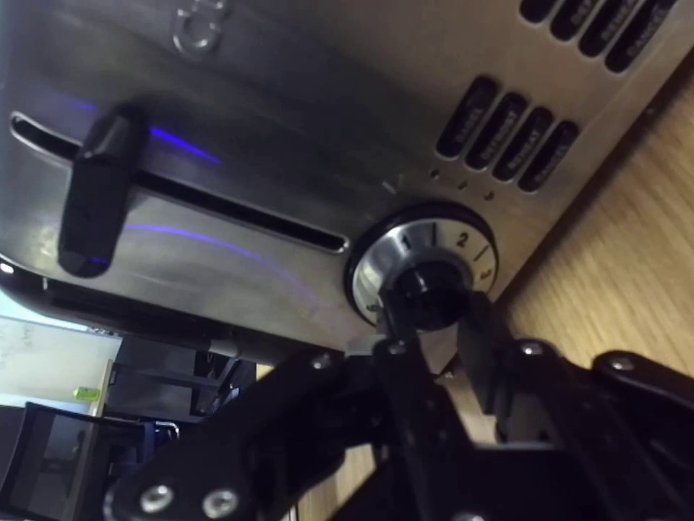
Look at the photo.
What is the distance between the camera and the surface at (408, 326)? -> Looks like 142 millimeters.
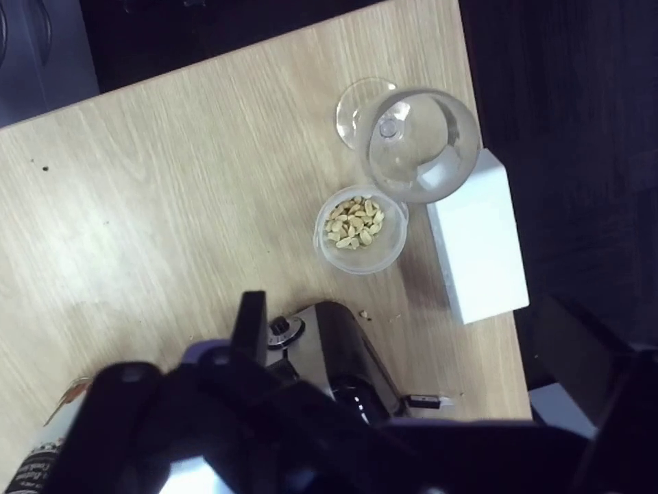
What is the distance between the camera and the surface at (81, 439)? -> Looks like 87 millimeters.
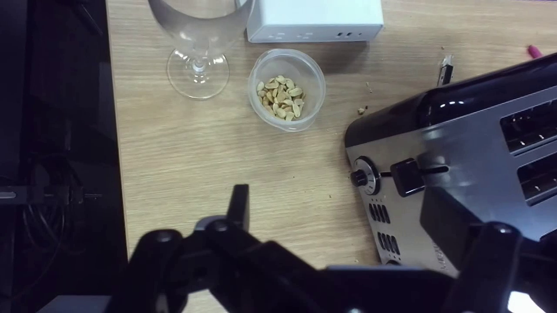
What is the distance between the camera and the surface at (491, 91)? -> Looks like 310 millimeters.
